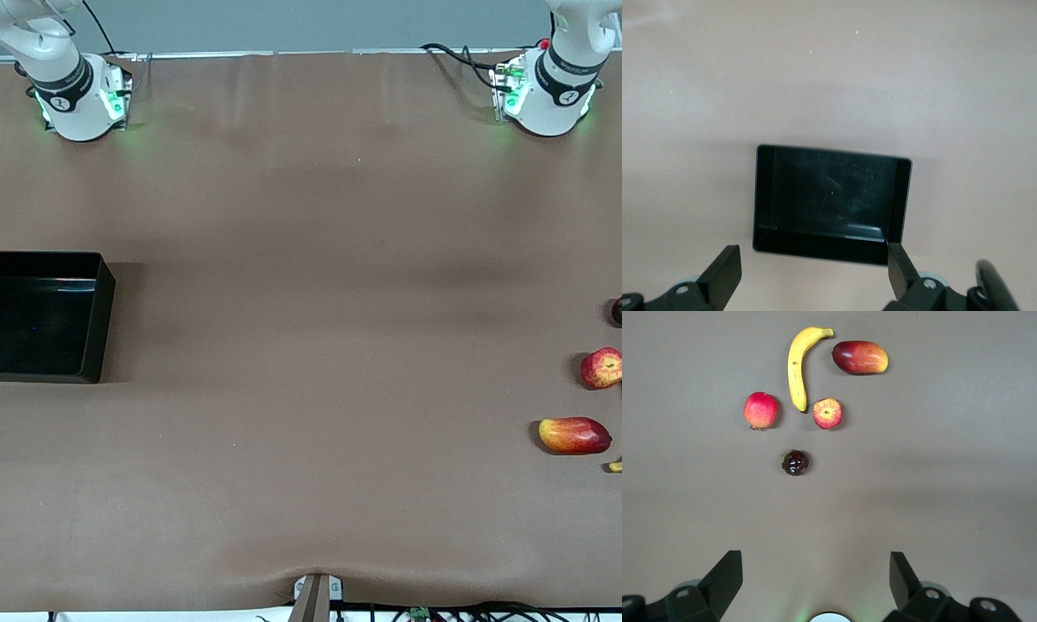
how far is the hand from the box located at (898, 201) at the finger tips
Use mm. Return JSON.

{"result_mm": 446}

